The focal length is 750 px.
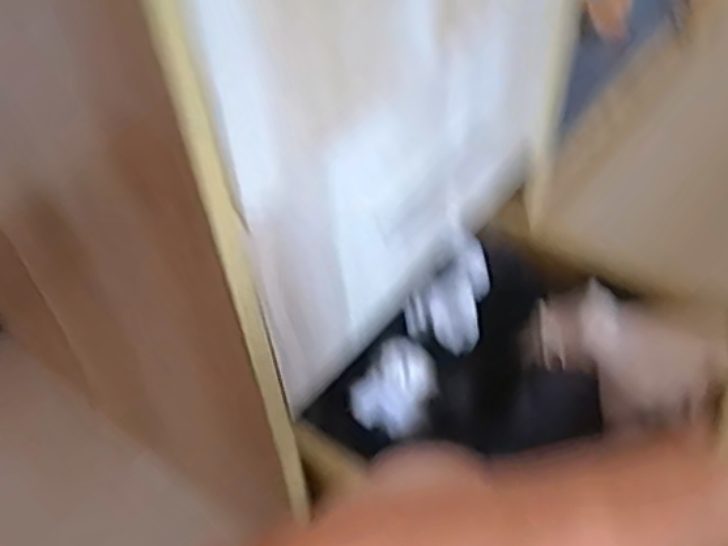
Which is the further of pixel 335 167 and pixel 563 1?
pixel 563 1

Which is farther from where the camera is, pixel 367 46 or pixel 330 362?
pixel 330 362

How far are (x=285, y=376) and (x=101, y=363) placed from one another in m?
0.308

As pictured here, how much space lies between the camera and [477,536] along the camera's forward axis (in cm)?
26.9

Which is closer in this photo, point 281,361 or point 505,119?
point 281,361

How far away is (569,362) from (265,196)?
1.190 ft

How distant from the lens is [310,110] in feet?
1.315

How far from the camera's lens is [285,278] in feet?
1.544

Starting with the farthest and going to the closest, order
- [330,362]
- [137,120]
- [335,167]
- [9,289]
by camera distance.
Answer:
[9,289]
[137,120]
[330,362]
[335,167]

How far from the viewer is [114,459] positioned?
2.564 ft

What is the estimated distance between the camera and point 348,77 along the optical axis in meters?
0.412

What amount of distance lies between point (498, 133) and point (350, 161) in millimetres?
200

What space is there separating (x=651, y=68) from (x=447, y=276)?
602 millimetres

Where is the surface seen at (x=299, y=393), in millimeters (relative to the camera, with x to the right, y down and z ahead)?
(-47, 88, 543)

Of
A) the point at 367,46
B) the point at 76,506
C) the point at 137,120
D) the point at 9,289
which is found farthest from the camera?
the point at 9,289

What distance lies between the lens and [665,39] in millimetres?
1140

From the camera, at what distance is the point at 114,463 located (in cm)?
78.2

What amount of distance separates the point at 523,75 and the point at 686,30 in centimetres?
69.5

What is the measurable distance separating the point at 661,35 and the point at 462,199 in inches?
27.82

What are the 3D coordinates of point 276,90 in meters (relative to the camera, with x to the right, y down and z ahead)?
(-0.044, -0.092, 0.375)

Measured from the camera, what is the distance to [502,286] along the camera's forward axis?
77.9 centimetres

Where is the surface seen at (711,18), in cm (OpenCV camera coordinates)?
(54.5, -39.8, 116.8)

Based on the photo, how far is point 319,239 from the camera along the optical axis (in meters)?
0.481
